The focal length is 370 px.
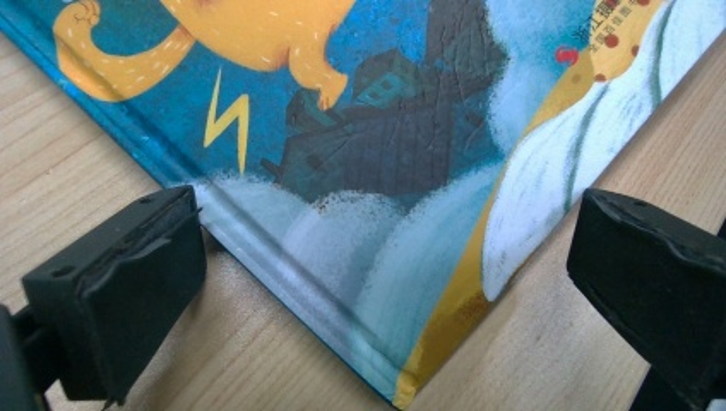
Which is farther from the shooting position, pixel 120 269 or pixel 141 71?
pixel 141 71

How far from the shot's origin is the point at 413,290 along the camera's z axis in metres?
0.083

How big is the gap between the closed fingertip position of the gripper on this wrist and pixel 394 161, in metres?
0.021

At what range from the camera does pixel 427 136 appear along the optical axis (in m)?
0.090

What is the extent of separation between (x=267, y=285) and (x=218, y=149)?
3.5 cm

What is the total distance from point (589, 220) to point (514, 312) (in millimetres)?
32

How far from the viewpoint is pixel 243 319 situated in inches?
3.47

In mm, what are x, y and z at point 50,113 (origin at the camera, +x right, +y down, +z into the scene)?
(-84, -25, 99)

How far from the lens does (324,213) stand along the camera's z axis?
0.280 feet

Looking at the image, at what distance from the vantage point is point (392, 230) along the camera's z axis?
3.36 inches

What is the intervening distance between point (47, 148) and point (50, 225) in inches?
0.85

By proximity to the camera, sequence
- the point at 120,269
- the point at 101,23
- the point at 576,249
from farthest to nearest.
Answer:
the point at 101,23 > the point at 576,249 > the point at 120,269

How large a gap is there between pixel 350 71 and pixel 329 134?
0.018 metres

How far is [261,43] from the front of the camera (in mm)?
94

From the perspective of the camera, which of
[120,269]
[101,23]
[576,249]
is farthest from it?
[101,23]

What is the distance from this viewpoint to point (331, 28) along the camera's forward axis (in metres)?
0.094

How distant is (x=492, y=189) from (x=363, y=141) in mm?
36

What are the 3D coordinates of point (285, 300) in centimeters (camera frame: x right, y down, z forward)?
(-1.9, 2.3, 9.0)

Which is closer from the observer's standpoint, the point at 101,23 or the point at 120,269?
the point at 120,269

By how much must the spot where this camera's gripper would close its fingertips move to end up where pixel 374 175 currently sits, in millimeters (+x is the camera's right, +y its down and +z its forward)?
(-2, -2, -20)

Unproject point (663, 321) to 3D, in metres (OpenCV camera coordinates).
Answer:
(0.052, 0.020, 0.064)

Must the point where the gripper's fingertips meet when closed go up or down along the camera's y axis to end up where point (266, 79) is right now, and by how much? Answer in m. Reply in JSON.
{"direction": "up", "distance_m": 0.026}

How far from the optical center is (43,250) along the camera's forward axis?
0.087 m

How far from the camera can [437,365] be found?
0.288 ft

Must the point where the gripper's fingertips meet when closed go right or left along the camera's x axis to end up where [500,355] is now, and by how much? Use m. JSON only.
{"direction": "right", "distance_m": 0.029}

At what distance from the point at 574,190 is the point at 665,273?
4.1 centimetres

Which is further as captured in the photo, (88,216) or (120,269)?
(88,216)
